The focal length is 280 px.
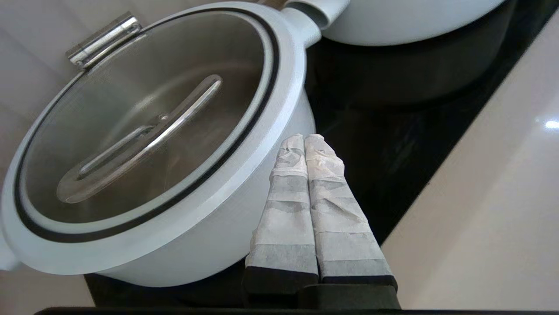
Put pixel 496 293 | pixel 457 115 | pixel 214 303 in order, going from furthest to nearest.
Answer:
pixel 457 115 → pixel 214 303 → pixel 496 293

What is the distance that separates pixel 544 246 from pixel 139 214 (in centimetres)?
32.1

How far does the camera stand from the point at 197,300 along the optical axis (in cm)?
27.5

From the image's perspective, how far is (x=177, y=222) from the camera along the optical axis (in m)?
0.19

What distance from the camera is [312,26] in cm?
32.3

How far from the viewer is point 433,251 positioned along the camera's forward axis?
0.824ft

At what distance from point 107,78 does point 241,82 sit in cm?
18.5

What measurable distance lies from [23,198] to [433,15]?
1.574 ft

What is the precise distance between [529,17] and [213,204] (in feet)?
1.54

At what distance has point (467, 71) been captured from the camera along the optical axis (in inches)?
13.97

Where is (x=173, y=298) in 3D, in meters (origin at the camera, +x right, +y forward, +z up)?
(-0.107, 0.282, -0.136)

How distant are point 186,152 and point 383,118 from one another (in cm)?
25.9

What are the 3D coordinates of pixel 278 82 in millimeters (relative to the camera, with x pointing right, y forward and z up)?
(-2, 238, 67)

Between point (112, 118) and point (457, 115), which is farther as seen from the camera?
point (112, 118)

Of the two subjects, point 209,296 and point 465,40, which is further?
point 465,40

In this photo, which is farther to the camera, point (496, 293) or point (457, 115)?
point (457, 115)

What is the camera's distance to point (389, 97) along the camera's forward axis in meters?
0.36

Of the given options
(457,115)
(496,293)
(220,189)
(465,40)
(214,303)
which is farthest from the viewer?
(465,40)

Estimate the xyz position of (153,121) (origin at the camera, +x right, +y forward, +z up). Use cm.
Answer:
(-18.3, 40.9, 5.8)

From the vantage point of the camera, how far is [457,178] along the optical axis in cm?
28.5

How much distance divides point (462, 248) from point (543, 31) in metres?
0.32

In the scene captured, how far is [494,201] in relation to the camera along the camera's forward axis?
0.26m

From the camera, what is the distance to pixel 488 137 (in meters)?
0.30
